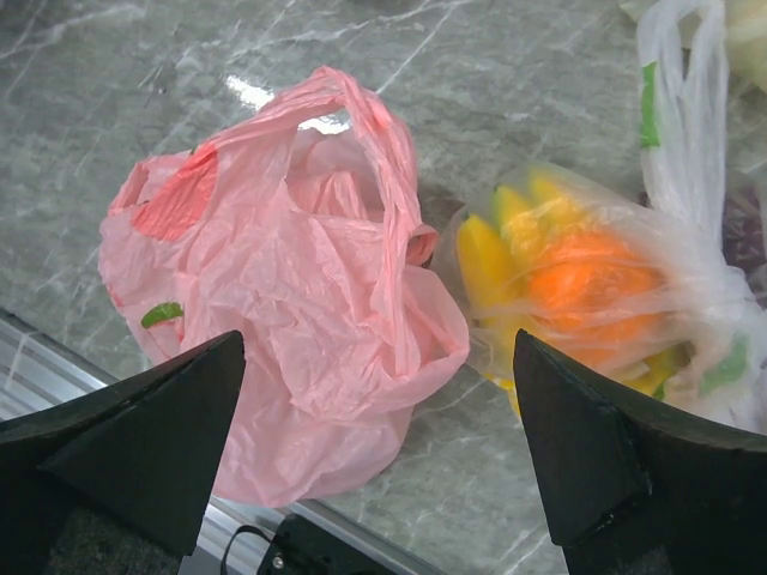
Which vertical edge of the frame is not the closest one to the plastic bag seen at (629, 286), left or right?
left
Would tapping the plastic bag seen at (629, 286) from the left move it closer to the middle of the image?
no
